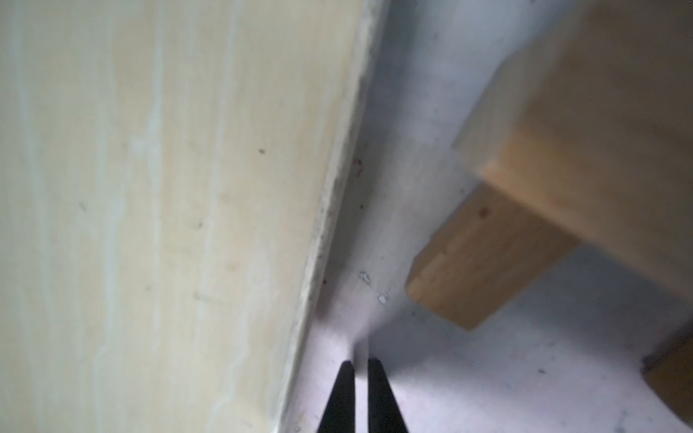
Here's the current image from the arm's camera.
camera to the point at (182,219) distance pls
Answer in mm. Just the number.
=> 75
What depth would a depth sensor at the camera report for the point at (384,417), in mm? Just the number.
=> 68
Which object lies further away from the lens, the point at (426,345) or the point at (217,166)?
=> point at (426,345)
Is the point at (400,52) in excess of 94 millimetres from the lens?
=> No
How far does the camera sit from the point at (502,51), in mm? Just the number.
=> 61
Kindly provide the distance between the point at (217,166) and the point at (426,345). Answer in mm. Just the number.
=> 83
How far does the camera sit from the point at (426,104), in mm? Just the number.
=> 67
